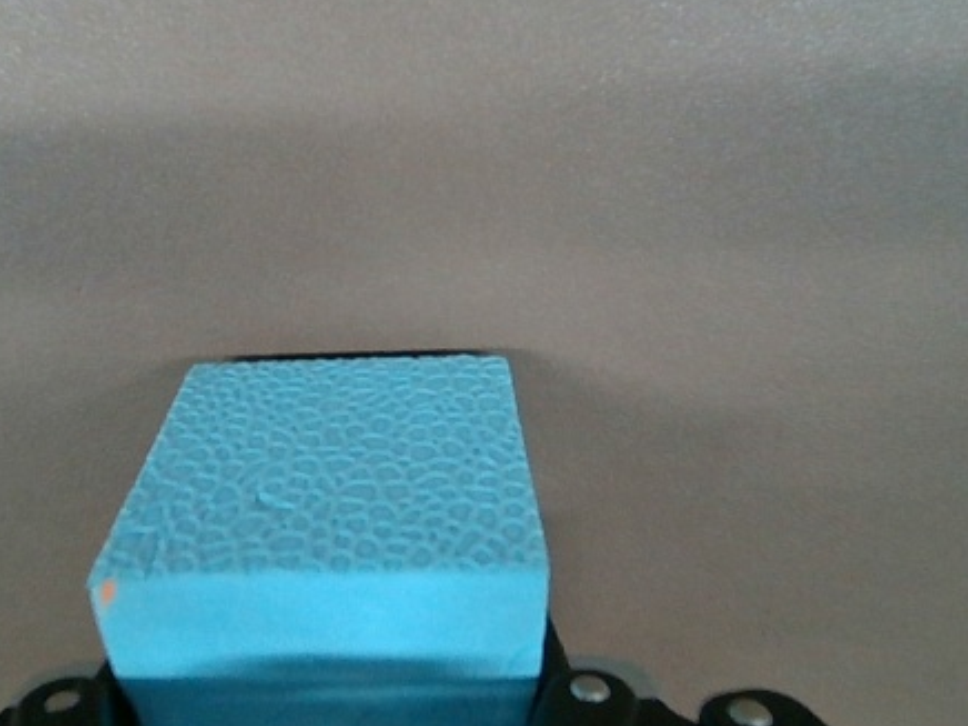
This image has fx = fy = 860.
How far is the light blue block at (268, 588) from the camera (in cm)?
10.8
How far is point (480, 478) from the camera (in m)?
0.123
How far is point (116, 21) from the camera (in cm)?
15.3
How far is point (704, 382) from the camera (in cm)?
16.7
